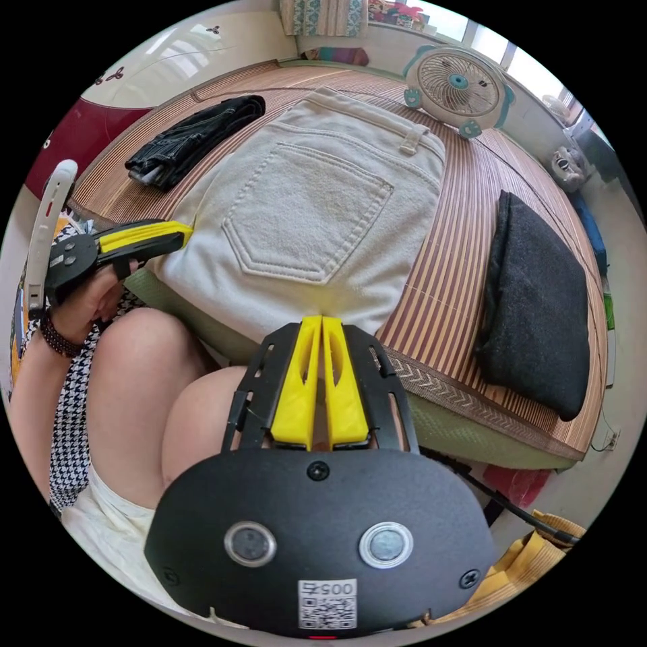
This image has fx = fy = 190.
how far away is the spot at pixel x=348, y=160 from the spot at pixel x=426, y=203
In inches, please. Just the number.
3.6
what is distance between the spot at pixel x=200, y=209 and the spot at pixel x=189, y=284
In inches, please. Just the number.
3.8
distance camera the spot at pixel x=200, y=209
In inches, please. Just the number.
6.8
Estimate the distance between the camera and the spot at pixel x=280, y=195. In inches, please. Just the number.
6.1
Determine whether the spot at pixel x=437, y=268 or the spot at pixel x=348, y=160 is closer to the camera.
spot at pixel x=348, y=160
I need the actual distance from the spot at pixel x=437, y=268 to the spot at pixel x=280, y=195, not the on-screen one. In inches, please. Just the number.
7.3
Please tell me the depth of the spot at pixel x=426, y=203 as seen from the camera. In inches, please. Just the number.
6.0
What depth would a depth sensor at the camera report for the spot at pixel x=189, y=284 in inches? Just the number.
6.6
